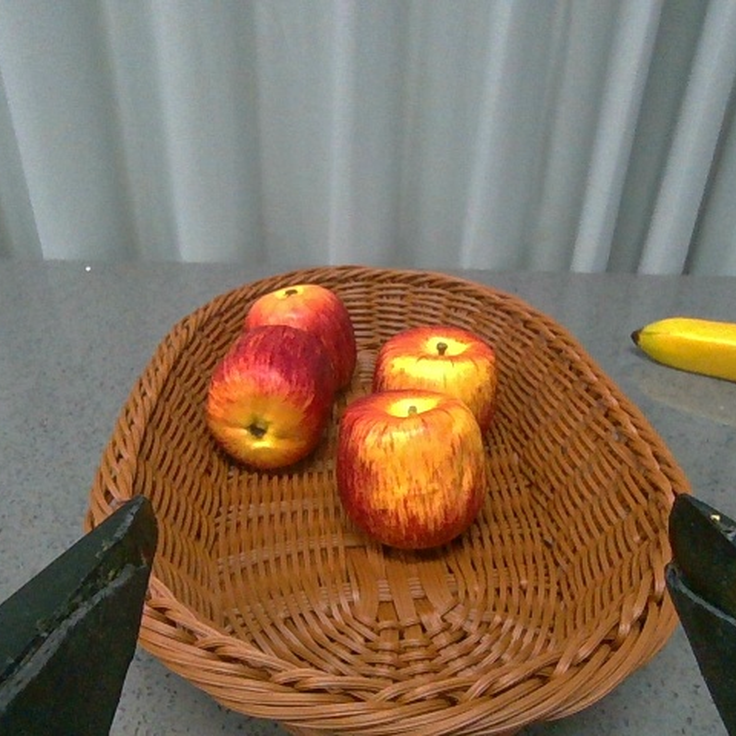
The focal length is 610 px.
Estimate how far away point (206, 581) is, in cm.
25.4
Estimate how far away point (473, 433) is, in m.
0.26
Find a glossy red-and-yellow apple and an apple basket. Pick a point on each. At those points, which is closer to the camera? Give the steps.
Glossy red-and-yellow apple: at (312, 307), depth ≈ 36.3 cm
Apple basket: at (319, 629), depth ≈ 24.4 cm
Compare the depths: 24.4 < 36.3
Answer: apple basket
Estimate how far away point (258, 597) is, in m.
0.26
